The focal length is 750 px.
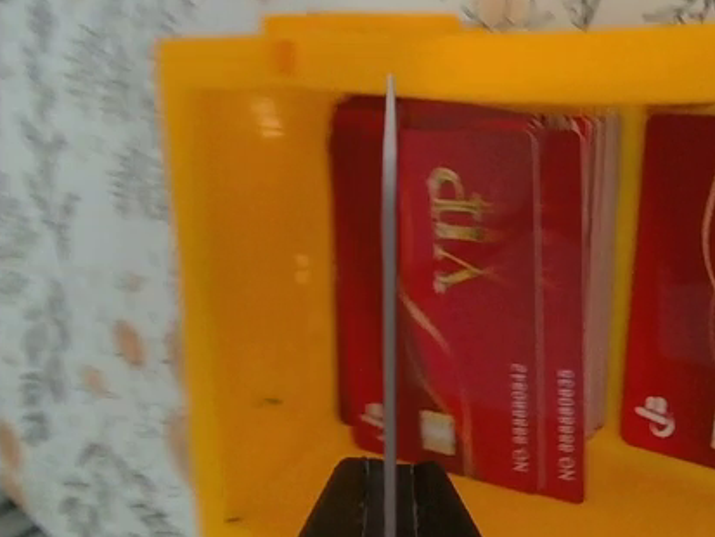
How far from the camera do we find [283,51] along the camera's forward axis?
0.435 feet

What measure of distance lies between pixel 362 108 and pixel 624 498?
0.361 ft

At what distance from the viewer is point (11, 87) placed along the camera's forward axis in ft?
1.061

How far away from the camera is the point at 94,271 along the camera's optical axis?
321 mm

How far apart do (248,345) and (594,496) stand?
0.292 feet

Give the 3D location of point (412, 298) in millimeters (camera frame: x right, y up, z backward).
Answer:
(14, -7, -182)

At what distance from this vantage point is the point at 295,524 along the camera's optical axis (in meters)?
0.176

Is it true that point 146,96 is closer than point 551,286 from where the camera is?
No

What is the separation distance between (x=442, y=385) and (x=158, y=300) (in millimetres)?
154

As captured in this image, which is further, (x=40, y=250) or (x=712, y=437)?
(x=40, y=250)

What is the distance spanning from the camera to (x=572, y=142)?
151mm

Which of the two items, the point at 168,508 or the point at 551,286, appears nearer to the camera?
the point at 551,286

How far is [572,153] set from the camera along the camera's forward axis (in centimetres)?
15.2

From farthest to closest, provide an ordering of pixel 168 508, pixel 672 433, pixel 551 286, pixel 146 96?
pixel 168 508, pixel 146 96, pixel 672 433, pixel 551 286

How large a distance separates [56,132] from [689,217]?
0.822 ft

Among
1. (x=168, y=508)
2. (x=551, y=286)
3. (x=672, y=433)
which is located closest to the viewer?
(x=551, y=286)

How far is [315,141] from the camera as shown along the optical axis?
0.174m

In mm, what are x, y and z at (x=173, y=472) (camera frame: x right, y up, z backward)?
(-78, -86, -324)

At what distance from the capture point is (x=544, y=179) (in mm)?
156

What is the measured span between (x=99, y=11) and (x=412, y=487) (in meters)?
0.250

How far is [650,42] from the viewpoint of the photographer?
0.098 metres

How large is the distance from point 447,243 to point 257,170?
0.152ft

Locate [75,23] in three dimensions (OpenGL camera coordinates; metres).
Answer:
(-0.109, 0.095, -0.286)
